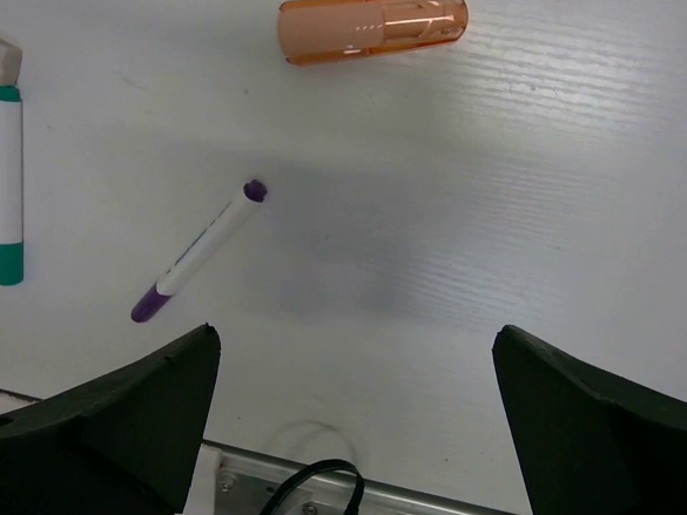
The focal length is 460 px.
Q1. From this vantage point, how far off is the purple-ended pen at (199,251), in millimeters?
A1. It's 269 millimeters away.

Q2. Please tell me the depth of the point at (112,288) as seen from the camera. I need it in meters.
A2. Approximately 0.295 meters.

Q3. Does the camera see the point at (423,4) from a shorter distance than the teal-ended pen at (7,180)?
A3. Yes

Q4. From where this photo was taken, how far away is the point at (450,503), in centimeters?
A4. I'd say 30.9 centimeters.

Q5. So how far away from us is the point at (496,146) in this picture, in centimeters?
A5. The point at (496,146) sits about 22.4 centimeters away.

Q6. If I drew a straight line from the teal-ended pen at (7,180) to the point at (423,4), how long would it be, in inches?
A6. I'd say 9.9 inches.

